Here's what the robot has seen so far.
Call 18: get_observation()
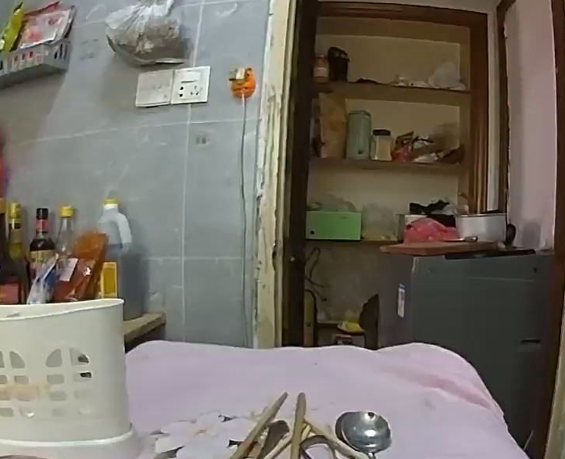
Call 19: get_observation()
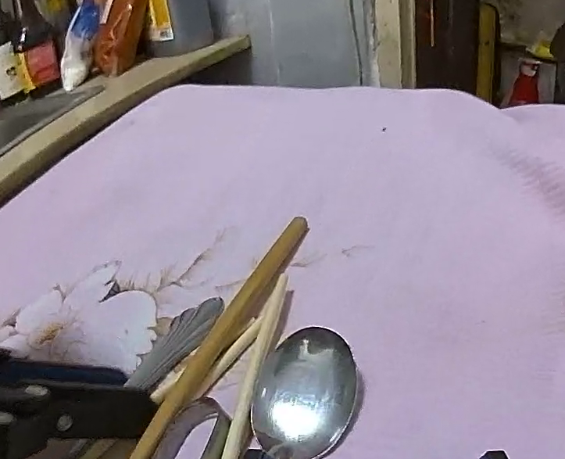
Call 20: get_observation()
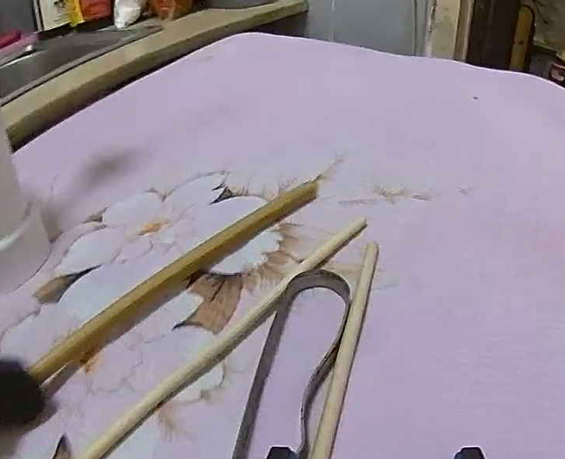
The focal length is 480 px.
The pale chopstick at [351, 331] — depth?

About 0.5 ft.

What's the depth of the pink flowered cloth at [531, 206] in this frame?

Maybe 0.7 ft.

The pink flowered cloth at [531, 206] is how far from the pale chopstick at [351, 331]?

About 0.4 ft apart.

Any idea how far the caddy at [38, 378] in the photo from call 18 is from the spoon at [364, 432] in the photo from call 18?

Around 0.9 ft, point to point.

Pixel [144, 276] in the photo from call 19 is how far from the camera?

It's 0.8 ft away.

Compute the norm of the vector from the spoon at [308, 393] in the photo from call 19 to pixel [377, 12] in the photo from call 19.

Around 2.1 ft.

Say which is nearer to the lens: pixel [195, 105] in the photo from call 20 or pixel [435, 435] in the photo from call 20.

Pixel [435, 435] in the photo from call 20.

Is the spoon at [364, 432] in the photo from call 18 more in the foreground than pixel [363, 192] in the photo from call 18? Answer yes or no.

Yes.

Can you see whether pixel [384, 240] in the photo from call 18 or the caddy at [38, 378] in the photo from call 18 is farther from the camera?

Pixel [384, 240] in the photo from call 18 is deeper.

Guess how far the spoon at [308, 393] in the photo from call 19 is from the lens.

About 0.5 ft.

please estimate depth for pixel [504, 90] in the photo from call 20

Around 1.1 ft.

